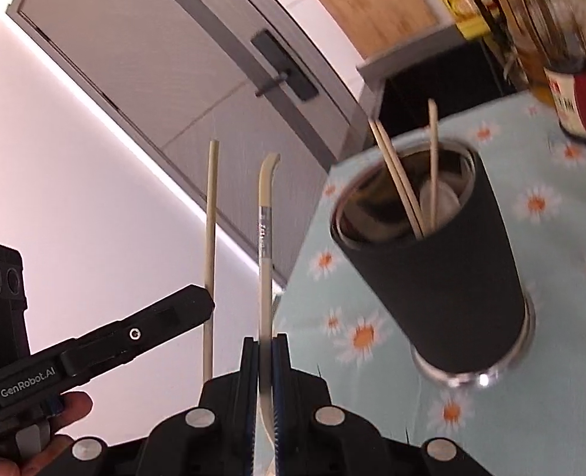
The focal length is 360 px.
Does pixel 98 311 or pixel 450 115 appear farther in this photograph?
pixel 98 311

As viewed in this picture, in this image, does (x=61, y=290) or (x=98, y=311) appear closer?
(x=61, y=290)

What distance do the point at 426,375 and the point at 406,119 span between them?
0.784 metres

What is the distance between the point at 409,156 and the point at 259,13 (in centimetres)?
97.6

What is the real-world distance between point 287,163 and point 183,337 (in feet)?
2.916

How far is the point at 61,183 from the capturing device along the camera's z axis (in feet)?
4.080

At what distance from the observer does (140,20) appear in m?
1.058

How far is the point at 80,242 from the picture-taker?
4.144 feet

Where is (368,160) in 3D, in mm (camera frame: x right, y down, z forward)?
(137, -141, 637)

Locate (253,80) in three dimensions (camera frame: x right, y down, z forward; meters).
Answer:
(-0.128, -0.546, 1.161)

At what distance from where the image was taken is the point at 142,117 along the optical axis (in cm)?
140.2

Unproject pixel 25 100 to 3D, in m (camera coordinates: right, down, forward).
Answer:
(-1.126, -0.619, 1.151)

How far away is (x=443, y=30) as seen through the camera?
0.818 m

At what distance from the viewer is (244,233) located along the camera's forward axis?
5.806 feet

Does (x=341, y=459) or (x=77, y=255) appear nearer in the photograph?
(x=341, y=459)

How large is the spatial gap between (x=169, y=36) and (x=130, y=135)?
549 mm

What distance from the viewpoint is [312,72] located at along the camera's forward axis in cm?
107.7

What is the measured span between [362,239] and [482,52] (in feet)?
2.777

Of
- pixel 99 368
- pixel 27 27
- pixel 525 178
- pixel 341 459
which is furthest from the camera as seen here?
pixel 27 27

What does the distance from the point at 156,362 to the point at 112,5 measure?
4.843 feet

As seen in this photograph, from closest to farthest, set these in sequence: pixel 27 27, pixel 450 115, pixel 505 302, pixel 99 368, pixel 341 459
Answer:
1. pixel 341 459
2. pixel 99 368
3. pixel 505 302
4. pixel 450 115
5. pixel 27 27

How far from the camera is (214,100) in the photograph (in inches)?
49.67

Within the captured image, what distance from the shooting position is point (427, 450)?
0.213 feet
